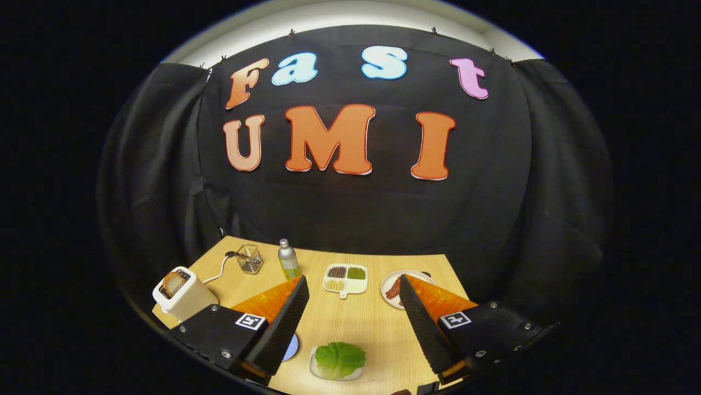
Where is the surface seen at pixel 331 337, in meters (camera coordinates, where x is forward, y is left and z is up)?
(0.352, 0.065, -0.412)

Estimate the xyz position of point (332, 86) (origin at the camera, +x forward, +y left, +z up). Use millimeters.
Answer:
(562, 89, 531)

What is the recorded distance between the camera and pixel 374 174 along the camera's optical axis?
66.7cm

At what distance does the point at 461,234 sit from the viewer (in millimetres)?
709

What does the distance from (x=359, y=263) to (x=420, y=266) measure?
0.248 m

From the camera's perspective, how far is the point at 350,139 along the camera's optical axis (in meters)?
0.628

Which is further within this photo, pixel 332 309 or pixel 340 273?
pixel 340 273

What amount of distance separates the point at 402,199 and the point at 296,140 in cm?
50.8

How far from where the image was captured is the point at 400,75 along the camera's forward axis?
0.502 meters

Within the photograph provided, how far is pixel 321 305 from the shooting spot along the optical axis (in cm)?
47.2

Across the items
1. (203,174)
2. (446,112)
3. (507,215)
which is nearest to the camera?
(446,112)

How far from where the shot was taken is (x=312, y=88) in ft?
1.875

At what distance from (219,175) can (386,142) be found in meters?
0.952

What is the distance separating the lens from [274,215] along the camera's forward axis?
83.0 cm

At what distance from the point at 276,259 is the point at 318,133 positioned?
0.612m

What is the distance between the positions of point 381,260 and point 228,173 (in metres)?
0.945

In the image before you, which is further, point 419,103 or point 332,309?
point 419,103

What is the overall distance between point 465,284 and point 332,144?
108.8 cm

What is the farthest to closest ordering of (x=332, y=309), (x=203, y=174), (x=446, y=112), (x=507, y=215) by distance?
(x=203, y=174)
(x=507, y=215)
(x=446, y=112)
(x=332, y=309)

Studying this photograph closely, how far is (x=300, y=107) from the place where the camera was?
60.3 centimetres

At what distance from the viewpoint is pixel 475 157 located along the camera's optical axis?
586mm

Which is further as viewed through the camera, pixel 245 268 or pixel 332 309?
pixel 245 268

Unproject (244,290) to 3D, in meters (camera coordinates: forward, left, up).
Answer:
(0.480, 0.394, -0.351)
